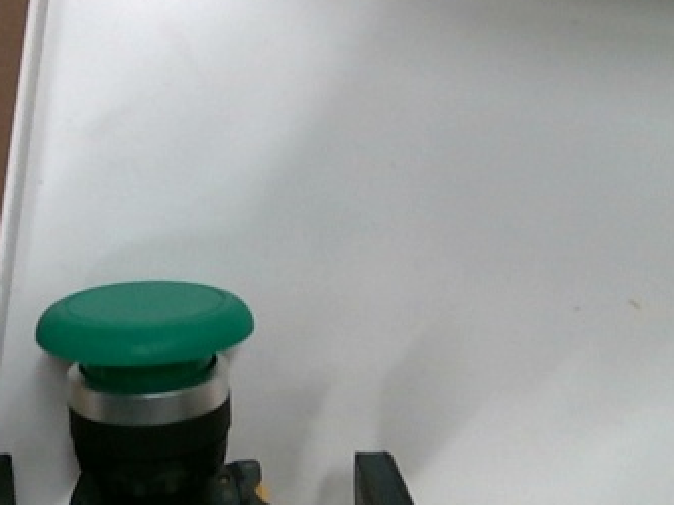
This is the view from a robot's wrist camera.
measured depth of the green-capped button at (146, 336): 0.13 m.
